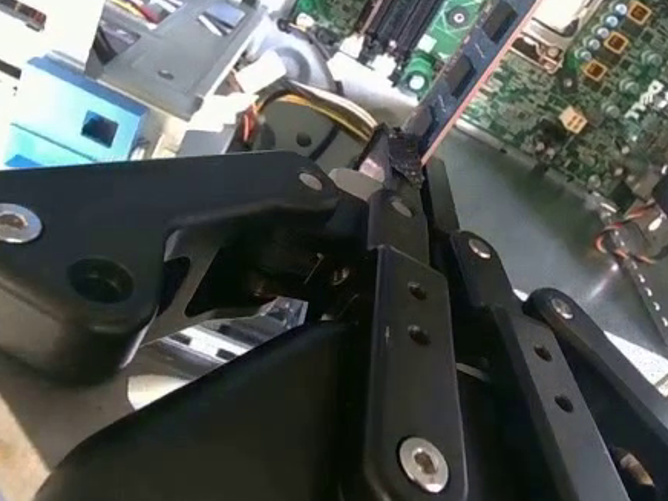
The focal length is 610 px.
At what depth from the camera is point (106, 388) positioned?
0.074 m

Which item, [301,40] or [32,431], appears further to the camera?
[301,40]

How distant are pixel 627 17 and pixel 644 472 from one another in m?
0.296

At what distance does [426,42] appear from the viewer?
33.0cm

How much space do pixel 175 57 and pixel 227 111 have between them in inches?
1.25

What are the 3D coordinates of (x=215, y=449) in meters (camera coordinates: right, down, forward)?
(-0.012, 0.020, 0.064)

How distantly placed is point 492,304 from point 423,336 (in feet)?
0.081

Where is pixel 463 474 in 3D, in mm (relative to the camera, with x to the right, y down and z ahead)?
(14, 24, 66)

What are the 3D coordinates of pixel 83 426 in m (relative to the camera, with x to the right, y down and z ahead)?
(-0.027, 0.019, 0.068)

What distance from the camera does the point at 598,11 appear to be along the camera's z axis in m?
0.310

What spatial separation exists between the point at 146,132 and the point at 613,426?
0.178 m

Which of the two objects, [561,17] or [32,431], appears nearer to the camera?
[32,431]

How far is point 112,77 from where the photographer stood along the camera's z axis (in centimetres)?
21.1

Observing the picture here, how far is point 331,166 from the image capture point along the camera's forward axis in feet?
1.278

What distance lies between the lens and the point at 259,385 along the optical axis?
0.073 meters

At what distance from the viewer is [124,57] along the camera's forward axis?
22.7 centimetres

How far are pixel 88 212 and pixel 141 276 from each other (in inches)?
0.50

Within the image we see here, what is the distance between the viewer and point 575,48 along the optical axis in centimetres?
32.3

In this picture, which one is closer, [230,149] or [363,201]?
[363,201]

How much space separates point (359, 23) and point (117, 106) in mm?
161

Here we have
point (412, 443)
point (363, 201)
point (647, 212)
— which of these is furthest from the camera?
point (647, 212)

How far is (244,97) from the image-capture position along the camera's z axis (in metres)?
0.252

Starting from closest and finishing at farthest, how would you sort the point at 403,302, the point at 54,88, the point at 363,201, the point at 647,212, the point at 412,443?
1. the point at 412,443
2. the point at 403,302
3. the point at 363,201
4. the point at 54,88
5. the point at 647,212
